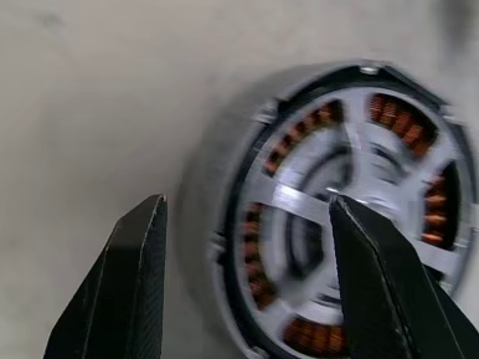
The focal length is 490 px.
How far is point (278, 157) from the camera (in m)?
0.116
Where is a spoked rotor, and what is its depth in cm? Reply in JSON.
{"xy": [303, 204], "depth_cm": 12.6}
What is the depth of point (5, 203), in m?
0.120
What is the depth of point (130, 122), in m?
0.131
